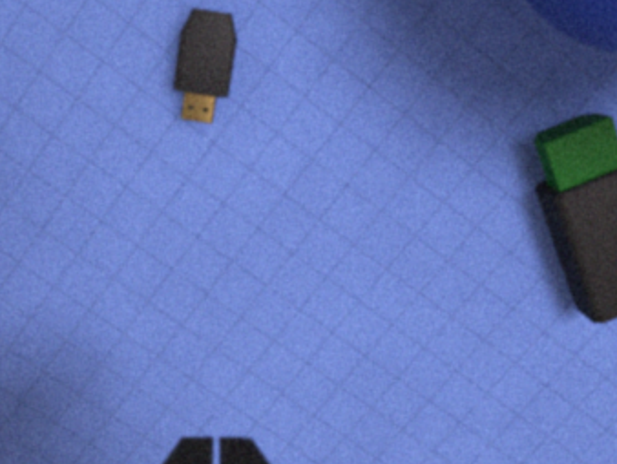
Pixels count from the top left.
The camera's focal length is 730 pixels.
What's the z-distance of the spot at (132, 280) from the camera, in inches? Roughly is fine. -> 8 in.
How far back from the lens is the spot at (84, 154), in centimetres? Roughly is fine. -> It's 18 cm away.
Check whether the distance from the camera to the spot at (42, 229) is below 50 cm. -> Yes
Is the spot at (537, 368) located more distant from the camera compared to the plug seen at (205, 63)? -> Yes
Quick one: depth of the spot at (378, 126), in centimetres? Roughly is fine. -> About 19 cm from the camera.
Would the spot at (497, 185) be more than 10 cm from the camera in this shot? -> Yes
